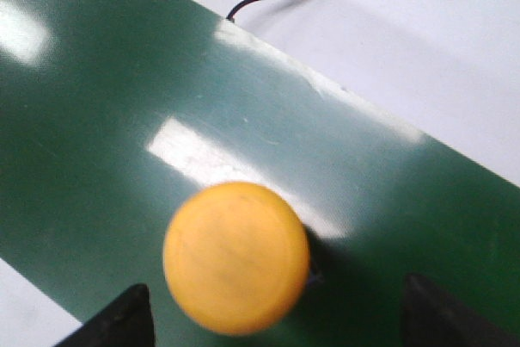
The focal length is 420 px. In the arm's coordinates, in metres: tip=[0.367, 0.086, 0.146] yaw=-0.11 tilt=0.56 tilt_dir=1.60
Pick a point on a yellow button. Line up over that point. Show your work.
Yellow button: at (237, 251)
Spot straight below the gripper: (283, 313)
Error right in the image ≈ -0.010 m
Error up in the image ≈ 0.017 m
Image right, in the arm's axes = (cos(yaw), sin(yaw)) = (cos(-0.11), sin(-0.11)) = (0.994, -0.110)
Image up, in the arm's axes = (-sin(yaw), cos(yaw)) = (0.110, 0.994)
Move = error right · image right + error up · image up = -0.010 · (0.994, -0.110) + 0.017 · (0.110, 0.994) = (-0.008, 0.018) m
New position = tip + move = (0.367, 0.086) + (-0.008, 0.018) = (0.359, 0.104) m
Distance to move = √((-0.008)² + 0.018²) = 0.01970 m
Already lined up (within 0.02 m)? 0.01970 < 0.02, so yes
